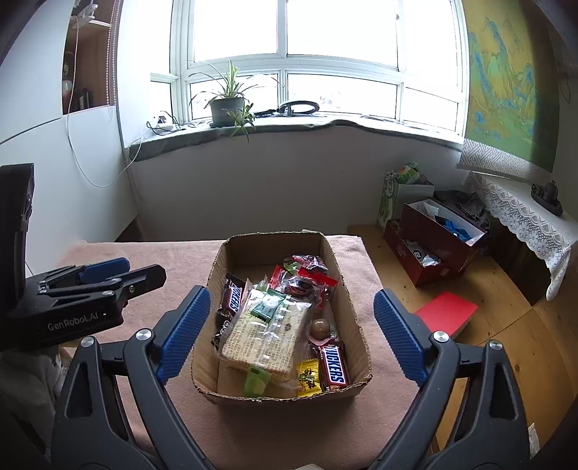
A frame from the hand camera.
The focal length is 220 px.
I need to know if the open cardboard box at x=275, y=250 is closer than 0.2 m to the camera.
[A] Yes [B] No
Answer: B
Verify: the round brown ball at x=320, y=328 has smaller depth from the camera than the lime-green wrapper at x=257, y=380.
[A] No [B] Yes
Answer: A
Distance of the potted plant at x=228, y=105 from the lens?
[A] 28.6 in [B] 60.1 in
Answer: A
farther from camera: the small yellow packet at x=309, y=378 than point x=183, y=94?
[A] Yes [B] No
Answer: B
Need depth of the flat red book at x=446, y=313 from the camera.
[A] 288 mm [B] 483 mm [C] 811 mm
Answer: B
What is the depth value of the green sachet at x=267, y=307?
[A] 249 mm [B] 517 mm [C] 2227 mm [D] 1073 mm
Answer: A
